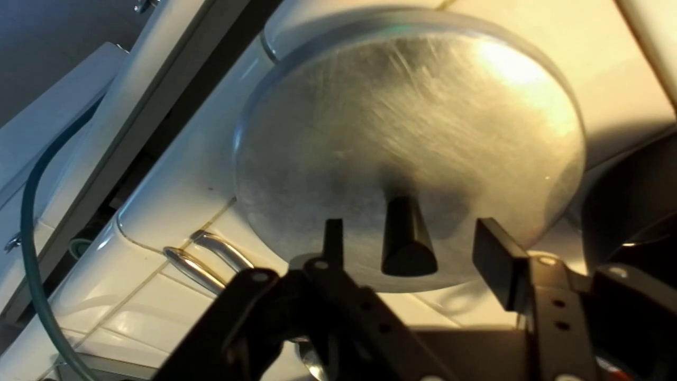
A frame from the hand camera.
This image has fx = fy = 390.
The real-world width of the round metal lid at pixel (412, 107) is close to 14.9 cm.
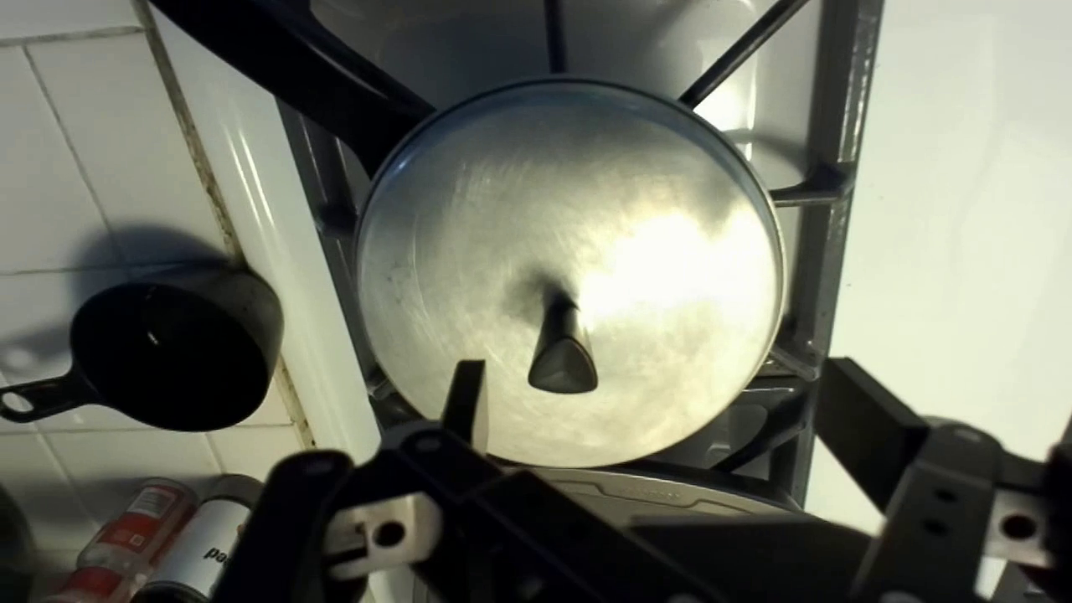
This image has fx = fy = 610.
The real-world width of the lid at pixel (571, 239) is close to 15.0 cm.
